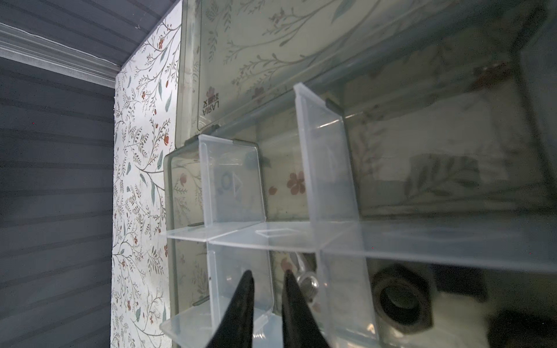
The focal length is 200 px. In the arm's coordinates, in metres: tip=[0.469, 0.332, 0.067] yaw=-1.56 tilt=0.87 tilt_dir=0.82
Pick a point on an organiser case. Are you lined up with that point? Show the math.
Organiser case: pixel (170, 180)
Spot straight below the gripper: (315, 253)
Error right in the picture ≈ -0.119 m
Error up in the picture ≈ 0.048 m
Picture right, in the arm's axes = (cos(yaw), sin(yaw)) = (cos(-1.56), sin(-1.56)) = (0.011, -1.000)
Picture up, in the arm's axes = (-sin(yaw), cos(yaw)) = (1.000, 0.011)
Move = error right × picture right + error up × picture up = -0.119 × (0.011, -1.000) + 0.048 × (1.000, 0.011) = (0.047, 0.120) m
New position = tip + move = (0.469, 0.332) + (0.047, 0.120) = (0.516, 0.452) m
Length of the move = √(0.047² + 0.120²) = 0.129 m
Lined up (within 0.02 m)? 0.129 ≥ 0.02, so no
